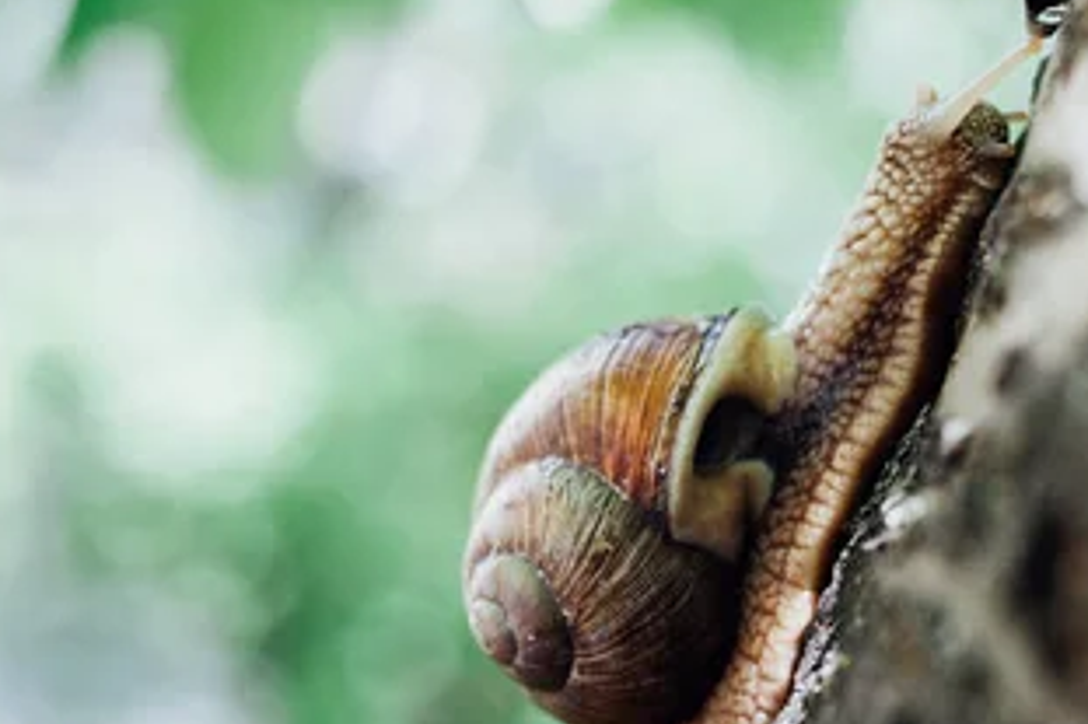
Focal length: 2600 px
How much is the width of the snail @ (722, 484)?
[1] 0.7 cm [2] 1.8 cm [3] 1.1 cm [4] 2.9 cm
4

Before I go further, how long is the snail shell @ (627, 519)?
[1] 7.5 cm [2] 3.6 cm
2

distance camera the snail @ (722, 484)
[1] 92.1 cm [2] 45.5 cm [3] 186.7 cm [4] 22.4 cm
4

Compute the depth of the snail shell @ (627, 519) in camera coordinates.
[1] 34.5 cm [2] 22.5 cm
2

